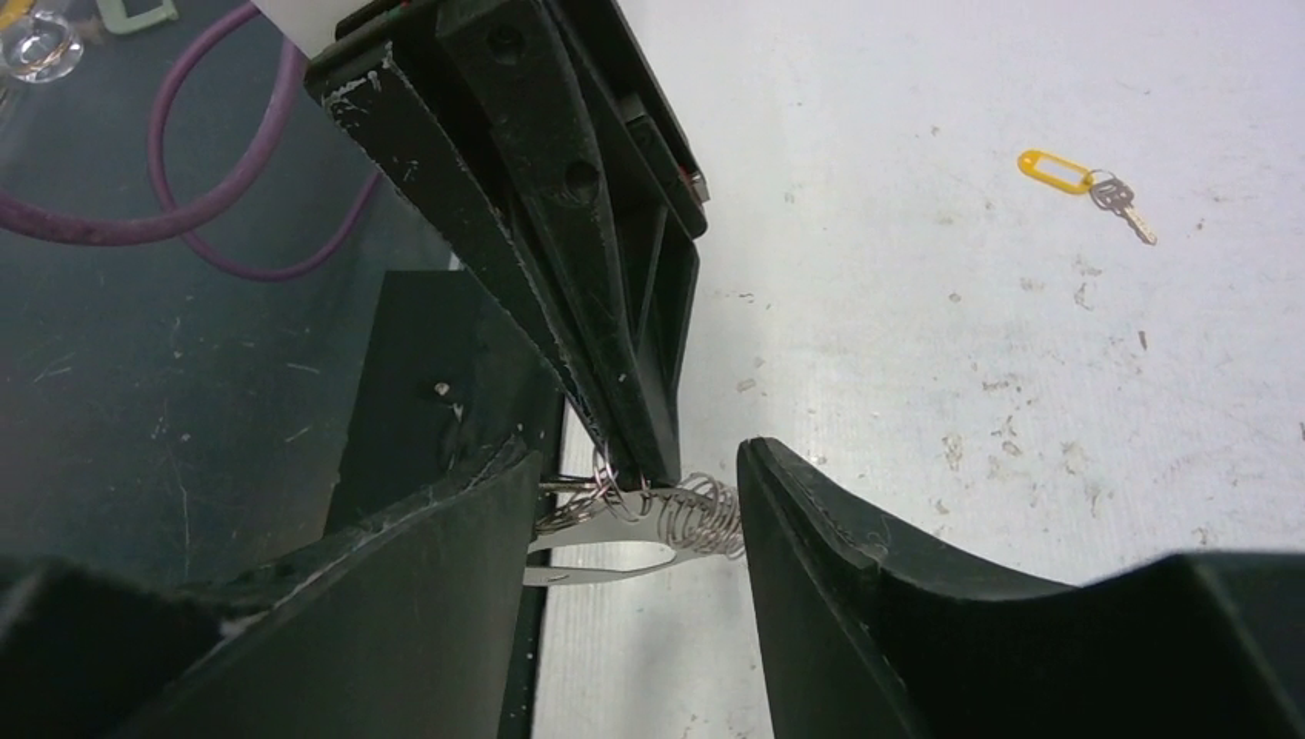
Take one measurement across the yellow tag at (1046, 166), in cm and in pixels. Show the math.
Physical size ≈ 4.9 cm
Edges: (1020, 155), (1090, 186)
Size in the image = sqrt((1090 - 1020)^2 + (186 - 155)^2) = 77 px
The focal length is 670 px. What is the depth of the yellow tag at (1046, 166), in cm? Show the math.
Depth = focal length * physical size / size in the image = 670 * 4.9 / 77 = 42.6 cm
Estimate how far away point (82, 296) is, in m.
0.48
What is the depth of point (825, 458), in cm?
38.5
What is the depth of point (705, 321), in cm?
42.8
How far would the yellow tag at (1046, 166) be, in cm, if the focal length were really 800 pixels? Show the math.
Depth = focal length * physical size / size in the image = 800 * 4.9 / 77 = 50.9 cm
